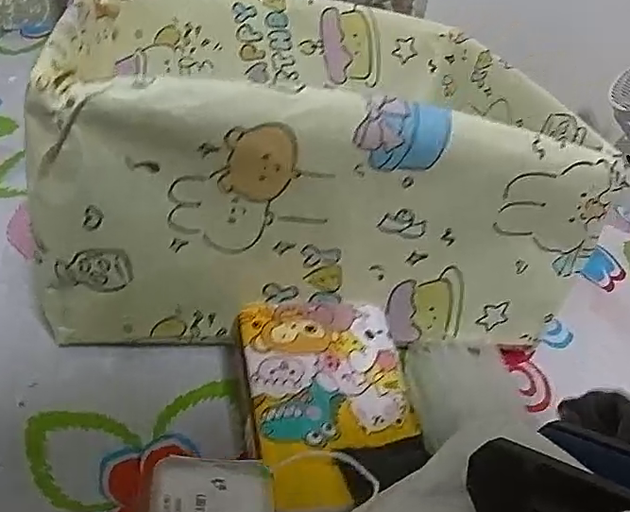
From the viewpoint of this photo, the spot at pixel (x=322, y=8) is 11.0 in away.
A string stretched from the spot at pixel (x=554, y=149) to the spot at pixel (x=584, y=281) would measure 6.3 in.
In this image, the depth of the spot at pixel (x=584, y=281) is roughly 12.1 in.
Comparing the spot at pixel (x=606, y=48) and the spot at pixel (x=159, y=272), the smaller distance from the camera belongs to the spot at pixel (x=159, y=272).
Looking through the camera, the spot at pixel (x=471, y=202) is about 7.0 in away.
The distance from the camera to the spot at pixel (x=90, y=324) is 7.0 in.
